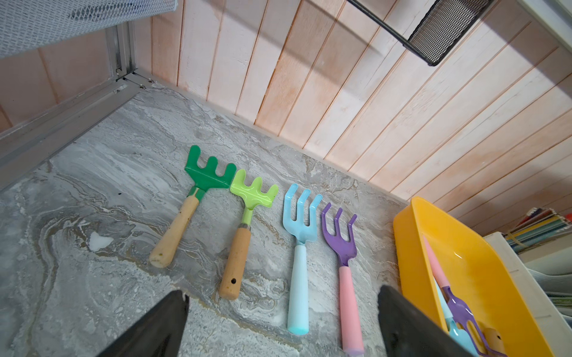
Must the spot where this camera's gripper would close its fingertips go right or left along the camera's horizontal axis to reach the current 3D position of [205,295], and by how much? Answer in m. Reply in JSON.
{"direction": "left", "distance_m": 0.086}

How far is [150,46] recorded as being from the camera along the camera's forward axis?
40.6 centimetres

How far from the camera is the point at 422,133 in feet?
1.504

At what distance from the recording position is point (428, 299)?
0.284 meters

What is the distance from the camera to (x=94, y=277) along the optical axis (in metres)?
0.195

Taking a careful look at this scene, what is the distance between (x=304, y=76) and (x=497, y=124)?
0.424 m

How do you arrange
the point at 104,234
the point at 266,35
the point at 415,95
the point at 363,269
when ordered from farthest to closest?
the point at 415,95
the point at 266,35
the point at 363,269
the point at 104,234

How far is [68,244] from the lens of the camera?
0.202 m

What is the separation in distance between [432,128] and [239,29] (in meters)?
0.451

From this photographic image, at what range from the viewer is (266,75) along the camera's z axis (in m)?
0.418

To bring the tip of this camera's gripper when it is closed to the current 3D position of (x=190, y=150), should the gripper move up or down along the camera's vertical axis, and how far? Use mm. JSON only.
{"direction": "up", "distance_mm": 94}

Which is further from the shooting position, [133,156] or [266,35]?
[266,35]

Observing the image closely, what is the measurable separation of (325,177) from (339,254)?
0.172 m

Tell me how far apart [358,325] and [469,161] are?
1.584 feet

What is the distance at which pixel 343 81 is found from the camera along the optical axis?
0.409 metres

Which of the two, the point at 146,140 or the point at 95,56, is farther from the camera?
the point at 95,56

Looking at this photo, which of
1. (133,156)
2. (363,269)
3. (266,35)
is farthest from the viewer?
(266,35)

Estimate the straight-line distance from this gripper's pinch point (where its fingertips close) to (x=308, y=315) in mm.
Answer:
203

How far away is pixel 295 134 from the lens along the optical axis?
49.6 cm

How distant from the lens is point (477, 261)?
44.3cm

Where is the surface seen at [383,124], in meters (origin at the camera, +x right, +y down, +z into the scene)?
(0.235, -0.124, 0.456)

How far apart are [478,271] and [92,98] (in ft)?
2.689

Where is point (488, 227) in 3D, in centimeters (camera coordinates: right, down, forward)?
(64.7, 13.0, 62.1)

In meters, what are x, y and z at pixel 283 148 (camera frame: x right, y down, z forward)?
(0.005, -0.070, 0.447)

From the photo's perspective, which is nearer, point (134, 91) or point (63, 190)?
point (63, 190)

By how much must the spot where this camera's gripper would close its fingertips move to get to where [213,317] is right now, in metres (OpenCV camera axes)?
(-0.074, 0.086, 0.122)

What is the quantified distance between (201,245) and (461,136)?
0.575 meters
